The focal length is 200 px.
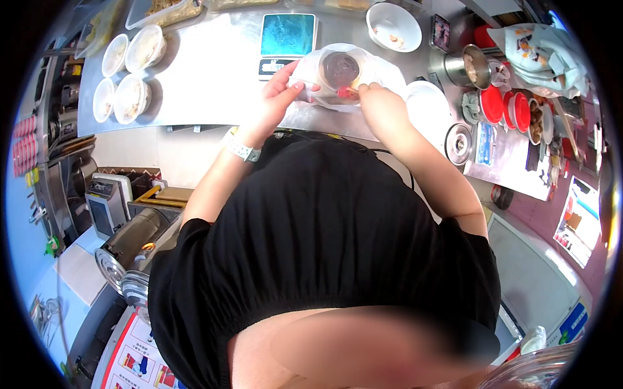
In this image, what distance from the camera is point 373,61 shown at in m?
0.336

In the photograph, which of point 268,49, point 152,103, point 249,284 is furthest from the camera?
point 152,103

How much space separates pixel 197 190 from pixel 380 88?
1.229ft

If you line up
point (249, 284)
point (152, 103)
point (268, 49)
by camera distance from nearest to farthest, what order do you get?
point (249, 284) < point (268, 49) < point (152, 103)

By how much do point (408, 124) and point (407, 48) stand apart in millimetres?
386

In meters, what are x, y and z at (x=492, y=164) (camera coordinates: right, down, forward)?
(0.732, -0.128, 0.540)

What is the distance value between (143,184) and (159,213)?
0.775 metres

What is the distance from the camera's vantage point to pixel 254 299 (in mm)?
150

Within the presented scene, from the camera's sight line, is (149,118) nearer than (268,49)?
No

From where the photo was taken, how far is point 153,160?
1.220 m

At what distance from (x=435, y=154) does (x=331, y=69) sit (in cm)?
27.1

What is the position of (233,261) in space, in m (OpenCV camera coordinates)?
(-0.072, 0.061, 0.172)

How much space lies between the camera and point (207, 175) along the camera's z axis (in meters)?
0.320

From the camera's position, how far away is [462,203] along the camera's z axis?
10.05 inches

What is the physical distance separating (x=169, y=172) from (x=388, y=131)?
1551mm

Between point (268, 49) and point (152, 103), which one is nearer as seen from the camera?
point (268, 49)

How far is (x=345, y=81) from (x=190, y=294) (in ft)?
1.479

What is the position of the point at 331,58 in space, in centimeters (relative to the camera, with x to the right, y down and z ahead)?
(4.6, -29.4, 35.0)

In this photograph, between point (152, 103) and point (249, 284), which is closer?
point (249, 284)

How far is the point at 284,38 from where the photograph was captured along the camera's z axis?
0.389 metres

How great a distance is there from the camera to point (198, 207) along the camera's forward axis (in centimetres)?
32.2

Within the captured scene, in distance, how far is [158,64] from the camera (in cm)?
39.4

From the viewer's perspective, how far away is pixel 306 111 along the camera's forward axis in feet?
1.681
